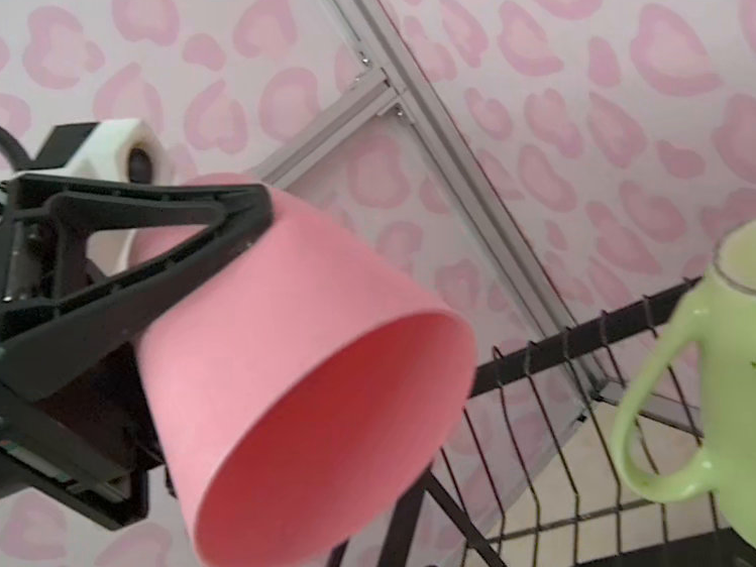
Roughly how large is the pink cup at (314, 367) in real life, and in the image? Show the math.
Real span ≈ 7.8 cm
Opposite edges: (183, 515), (400, 272)
Span in the image = sqrt((400 - 183)^2 + (515 - 272)^2) = 326 px
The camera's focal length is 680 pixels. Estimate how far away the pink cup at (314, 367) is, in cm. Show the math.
Depth = focal length * real span / span in the image = 680 * 7.8 / 326 = 16.3 cm
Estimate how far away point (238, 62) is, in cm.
63.8
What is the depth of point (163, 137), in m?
0.615
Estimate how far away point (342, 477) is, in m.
0.213
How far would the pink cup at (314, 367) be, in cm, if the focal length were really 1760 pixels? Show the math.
Depth = focal length * real span / span in the image = 1760 * 7.8 / 326 = 42.1 cm
